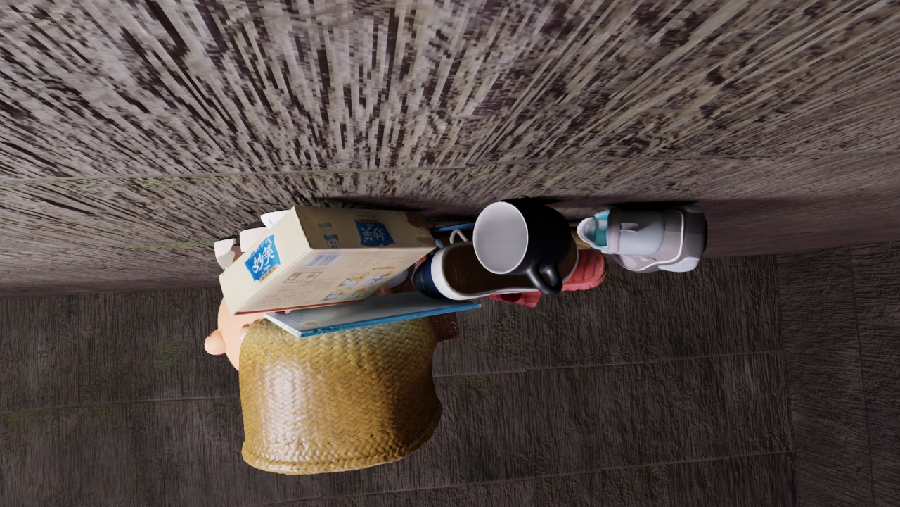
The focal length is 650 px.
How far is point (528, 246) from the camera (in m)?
0.73
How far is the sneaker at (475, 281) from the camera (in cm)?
96.6
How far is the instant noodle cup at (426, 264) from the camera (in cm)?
107.1
